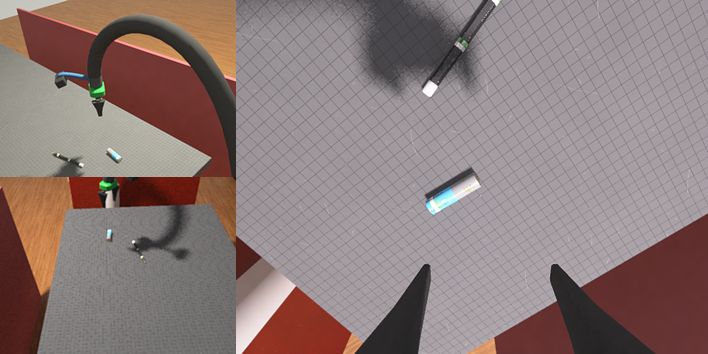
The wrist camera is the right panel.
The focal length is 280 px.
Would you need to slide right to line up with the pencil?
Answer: no
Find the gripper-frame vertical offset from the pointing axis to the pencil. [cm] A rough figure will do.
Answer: up: 13
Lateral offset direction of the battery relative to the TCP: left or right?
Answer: left
